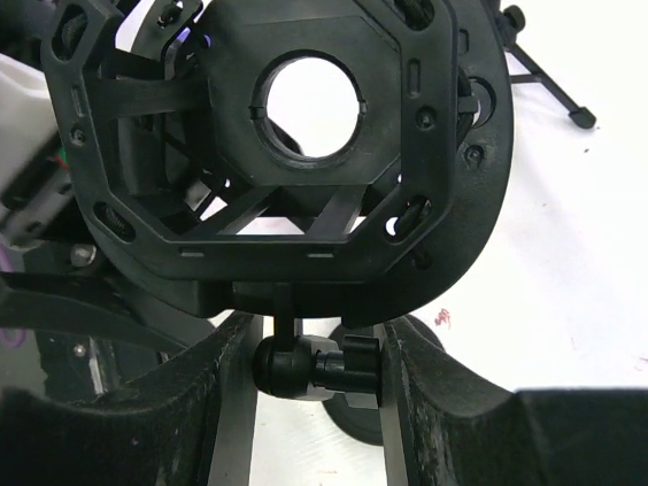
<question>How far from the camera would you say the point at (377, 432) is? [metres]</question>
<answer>0.359 metres.</answer>
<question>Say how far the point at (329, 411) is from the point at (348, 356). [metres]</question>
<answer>0.275 metres.</answer>
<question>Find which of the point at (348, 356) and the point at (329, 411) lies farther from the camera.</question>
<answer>The point at (329, 411).</answer>
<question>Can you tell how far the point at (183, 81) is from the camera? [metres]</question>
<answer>0.122 metres.</answer>
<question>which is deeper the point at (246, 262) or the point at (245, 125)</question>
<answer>The point at (245, 125).</answer>
